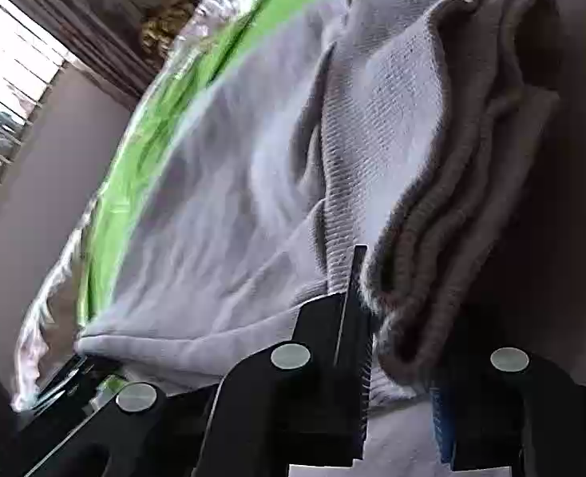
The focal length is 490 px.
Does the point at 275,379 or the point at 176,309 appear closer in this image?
the point at 275,379

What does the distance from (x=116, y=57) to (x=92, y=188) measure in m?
0.638

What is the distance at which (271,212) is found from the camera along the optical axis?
0.702ft

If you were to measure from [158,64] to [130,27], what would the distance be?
0.333 m

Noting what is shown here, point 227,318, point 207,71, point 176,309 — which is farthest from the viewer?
point 207,71

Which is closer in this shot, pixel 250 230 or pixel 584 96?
pixel 584 96

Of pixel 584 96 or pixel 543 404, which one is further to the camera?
pixel 584 96

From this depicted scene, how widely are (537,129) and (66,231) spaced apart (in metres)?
2.377

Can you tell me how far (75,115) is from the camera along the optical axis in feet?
7.383

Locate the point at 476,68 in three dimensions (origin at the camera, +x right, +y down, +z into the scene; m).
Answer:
(0.046, -0.043, 0.114)

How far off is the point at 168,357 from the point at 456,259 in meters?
0.158

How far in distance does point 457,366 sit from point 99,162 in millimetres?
2453

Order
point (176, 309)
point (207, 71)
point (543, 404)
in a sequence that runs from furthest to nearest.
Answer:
1. point (207, 71)
2. point (176, 309)
3. point (543, 404)

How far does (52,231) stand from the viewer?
215.9 cm

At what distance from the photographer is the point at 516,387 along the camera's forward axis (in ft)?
0.240

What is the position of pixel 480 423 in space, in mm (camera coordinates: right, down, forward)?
(28, 31, 72)

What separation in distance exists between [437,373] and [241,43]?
0.537 metres

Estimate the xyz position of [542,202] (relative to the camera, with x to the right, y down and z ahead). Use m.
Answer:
(0.068, -0.008, 0.124)

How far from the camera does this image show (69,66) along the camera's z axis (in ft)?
7.388

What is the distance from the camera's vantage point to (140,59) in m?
2.226

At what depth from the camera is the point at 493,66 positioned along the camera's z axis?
113 millimetres

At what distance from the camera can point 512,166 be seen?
11.1 cm

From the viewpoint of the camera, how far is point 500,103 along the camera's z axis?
11.2 cm
